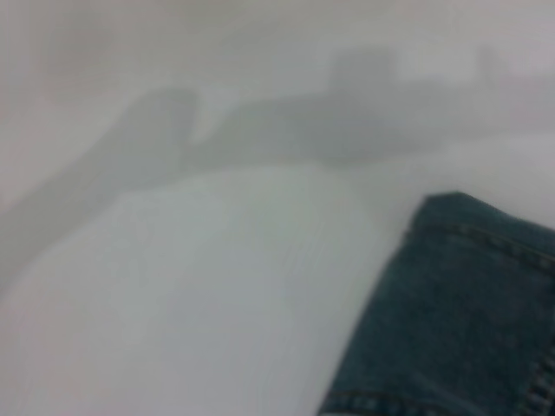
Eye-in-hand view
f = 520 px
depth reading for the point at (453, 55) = 14.4 inches
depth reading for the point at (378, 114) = 13.9 inches
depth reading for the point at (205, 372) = 11.3 inches
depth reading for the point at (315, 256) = 12.1 inches
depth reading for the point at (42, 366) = 12.4 inches
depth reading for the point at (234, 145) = 14.6 inches
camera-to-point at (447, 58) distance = 14.4 inches
